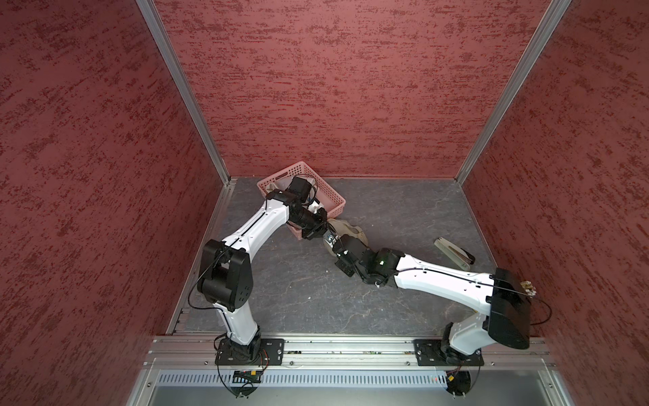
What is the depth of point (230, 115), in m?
1.005
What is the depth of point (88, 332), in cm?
56.4
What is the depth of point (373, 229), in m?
1.047
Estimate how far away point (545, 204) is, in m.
0.777
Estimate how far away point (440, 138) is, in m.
1.091
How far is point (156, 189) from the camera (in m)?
0.782
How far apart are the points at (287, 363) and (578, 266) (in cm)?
87.2
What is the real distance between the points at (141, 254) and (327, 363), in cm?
64.5
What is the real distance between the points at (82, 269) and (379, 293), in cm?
81.8
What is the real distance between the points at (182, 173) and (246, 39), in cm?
52.4
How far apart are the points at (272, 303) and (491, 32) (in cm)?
114.6
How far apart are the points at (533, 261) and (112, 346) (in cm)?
126.8
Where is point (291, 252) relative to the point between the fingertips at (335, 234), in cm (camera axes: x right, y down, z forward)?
-17.2, 9.3, 14.7
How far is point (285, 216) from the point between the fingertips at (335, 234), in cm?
25.3
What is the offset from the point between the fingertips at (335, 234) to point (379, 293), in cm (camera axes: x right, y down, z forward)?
15.8, 21.9, 5.1
